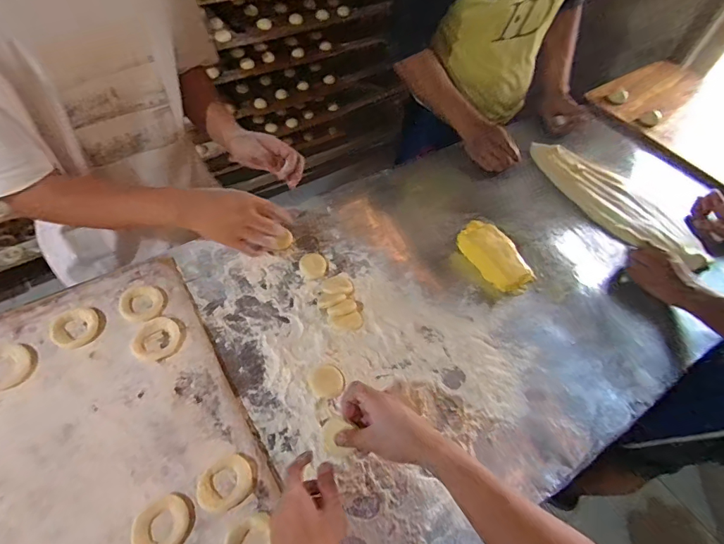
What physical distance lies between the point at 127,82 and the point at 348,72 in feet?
3.914

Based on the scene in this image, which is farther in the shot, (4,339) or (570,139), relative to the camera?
(570,139)

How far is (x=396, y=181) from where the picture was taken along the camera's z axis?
90.9 cm

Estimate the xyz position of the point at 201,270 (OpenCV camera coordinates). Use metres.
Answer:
(-0.274, -0.002, 0.704)

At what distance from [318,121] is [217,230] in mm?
1237

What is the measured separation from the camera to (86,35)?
22.79 inches

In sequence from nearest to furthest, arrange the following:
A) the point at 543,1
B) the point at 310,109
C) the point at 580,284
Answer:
the point at 580,284 < the point at 543,1 < the point at 310,109

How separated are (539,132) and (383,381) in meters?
0.828

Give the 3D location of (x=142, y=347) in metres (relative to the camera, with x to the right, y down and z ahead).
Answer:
(-0.320, 0.109, 0.603)

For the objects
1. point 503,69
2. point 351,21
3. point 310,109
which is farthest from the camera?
point 310,109

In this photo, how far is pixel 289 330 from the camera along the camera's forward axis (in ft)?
2.160

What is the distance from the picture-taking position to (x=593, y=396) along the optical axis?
2.098ft

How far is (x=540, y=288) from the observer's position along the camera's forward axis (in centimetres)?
75.2

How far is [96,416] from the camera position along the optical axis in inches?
21.54

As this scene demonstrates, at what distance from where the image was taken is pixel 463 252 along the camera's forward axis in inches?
30.84

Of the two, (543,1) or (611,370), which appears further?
(543,1)

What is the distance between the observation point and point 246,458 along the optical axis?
21.18 inches

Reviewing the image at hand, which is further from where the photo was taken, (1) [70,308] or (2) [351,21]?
(2) [351,21]

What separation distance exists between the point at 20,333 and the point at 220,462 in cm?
35.2

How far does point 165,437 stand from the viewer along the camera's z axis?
0.544 m

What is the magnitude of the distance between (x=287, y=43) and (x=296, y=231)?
1084mm

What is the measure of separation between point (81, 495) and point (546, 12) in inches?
46.43

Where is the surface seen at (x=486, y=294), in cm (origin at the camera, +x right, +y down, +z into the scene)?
(22.3, 4.0, 74.2)
